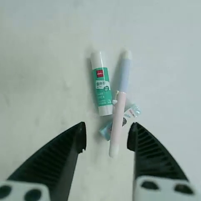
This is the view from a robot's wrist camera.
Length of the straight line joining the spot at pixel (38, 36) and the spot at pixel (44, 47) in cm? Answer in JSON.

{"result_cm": 1.6}

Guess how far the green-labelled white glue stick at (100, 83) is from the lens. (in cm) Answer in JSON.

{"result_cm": 24.3}

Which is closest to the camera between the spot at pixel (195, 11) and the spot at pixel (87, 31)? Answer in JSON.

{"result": "spot at pixel (87, 31)"}

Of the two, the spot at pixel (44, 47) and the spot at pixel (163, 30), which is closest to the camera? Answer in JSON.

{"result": "spot at pixel (44, 47)"}

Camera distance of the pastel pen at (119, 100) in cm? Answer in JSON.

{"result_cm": 25.6}

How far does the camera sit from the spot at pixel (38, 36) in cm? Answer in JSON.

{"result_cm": 24.3}

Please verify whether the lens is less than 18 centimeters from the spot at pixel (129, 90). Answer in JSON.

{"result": false}

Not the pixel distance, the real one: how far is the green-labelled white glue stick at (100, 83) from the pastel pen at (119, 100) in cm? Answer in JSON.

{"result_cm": 3.7}

